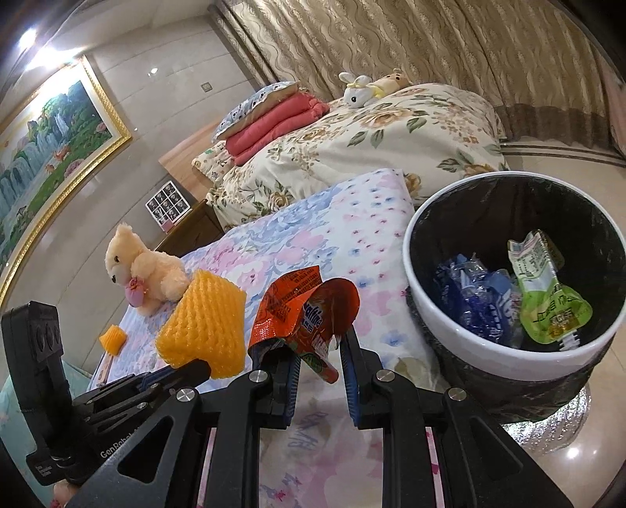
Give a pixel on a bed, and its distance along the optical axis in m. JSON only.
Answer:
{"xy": [391, 129], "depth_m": 0.574}

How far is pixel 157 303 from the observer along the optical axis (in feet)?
1.48

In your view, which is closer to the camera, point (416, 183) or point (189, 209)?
point (416, 183)

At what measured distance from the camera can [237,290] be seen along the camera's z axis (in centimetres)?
19.1

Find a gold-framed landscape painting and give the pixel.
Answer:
(47, 133)

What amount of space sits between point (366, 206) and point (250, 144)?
115.5 cm

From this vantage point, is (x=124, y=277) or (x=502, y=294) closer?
(x=502, y=294)

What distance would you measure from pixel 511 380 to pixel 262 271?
0.31 metres

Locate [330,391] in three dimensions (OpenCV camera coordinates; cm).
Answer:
(0.8, 9.0, 15.9)

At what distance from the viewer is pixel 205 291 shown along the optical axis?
0.553 ft

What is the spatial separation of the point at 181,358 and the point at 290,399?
0.339ft

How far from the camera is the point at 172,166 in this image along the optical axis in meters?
1.30

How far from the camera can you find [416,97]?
642 mm

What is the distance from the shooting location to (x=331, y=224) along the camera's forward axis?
32.8 cm

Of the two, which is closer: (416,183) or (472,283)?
(472,283)

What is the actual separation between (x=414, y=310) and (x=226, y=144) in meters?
1.43

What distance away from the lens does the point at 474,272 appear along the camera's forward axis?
0.534 feet

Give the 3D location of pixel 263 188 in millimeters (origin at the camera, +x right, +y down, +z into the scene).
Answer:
(-257, -374, 1058)

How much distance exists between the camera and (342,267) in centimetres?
25.5
